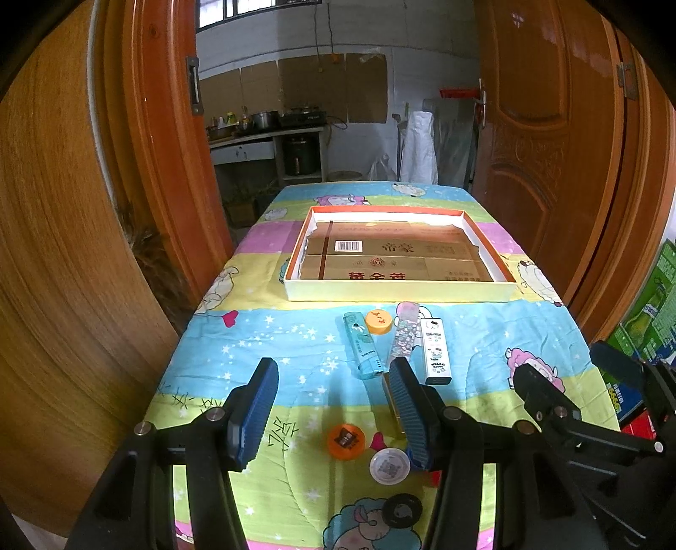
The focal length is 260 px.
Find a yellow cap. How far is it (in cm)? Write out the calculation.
Pixel: (378, 321)
Endpoints: (365, 321), (392, 321)
Span in pixels = 392 - 365 = 27 px
True span ≈ 3.0 cm
Depth = focal length * true span / span in pixels = 260 * 3.0 / 27 = 28.9 cm
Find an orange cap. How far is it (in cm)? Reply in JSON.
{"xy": [346, 440], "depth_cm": 18.0}
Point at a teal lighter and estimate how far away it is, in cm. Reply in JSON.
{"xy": [360, 345], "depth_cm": 25.4}
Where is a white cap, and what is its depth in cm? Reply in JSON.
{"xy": [389, 465], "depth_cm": 16.2}
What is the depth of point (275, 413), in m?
0.211
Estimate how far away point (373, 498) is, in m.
0.151
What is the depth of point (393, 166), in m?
2.041
